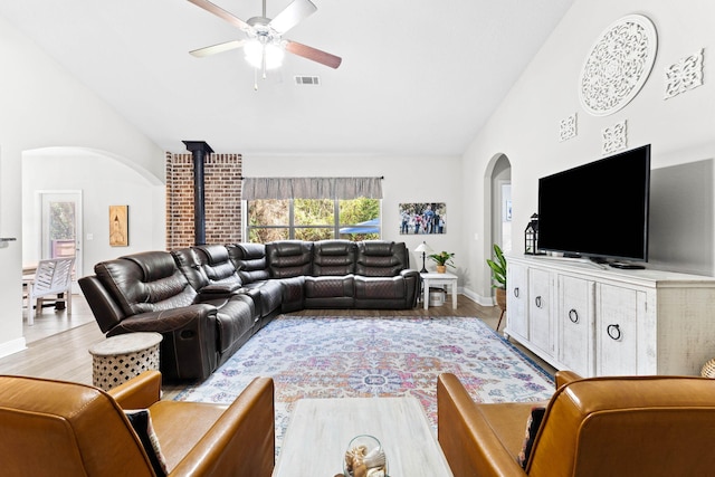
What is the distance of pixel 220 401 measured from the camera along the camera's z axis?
7.47ft

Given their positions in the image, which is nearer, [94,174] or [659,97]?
[659,97]

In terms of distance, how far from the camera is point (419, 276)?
500 centimetres

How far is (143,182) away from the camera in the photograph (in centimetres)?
614

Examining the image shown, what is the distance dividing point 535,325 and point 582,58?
7.57ft

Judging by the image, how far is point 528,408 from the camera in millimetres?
1478

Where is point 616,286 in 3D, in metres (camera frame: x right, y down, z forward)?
(1.52, 0.28, 2.03)

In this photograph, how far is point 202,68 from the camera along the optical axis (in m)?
3.97

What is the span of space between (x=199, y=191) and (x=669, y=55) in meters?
5.98

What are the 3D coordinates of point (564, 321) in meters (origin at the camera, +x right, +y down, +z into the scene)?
(1.51, 0.60, 2.52)

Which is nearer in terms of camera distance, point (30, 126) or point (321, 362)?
point (321, 362)

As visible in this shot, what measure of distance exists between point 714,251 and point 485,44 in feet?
8.87

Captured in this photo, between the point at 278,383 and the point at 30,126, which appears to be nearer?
the point at 278,383

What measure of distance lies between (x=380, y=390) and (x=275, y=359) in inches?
42.3

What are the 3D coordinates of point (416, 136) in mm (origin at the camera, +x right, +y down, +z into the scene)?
(933, -1617, 5500)

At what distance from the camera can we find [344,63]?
3.87 metres

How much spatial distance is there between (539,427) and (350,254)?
486 cm

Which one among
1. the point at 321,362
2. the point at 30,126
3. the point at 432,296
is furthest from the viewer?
the point at 432,296

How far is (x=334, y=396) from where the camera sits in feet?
7.71

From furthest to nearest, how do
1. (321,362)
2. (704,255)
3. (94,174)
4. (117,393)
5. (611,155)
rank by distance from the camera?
1. (94,174)
2. (321,362)
3. (611,155)
4. (704,255)
5. (117,393)

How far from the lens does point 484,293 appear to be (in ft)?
16.8

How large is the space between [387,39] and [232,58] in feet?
5.62

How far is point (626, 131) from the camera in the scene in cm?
251
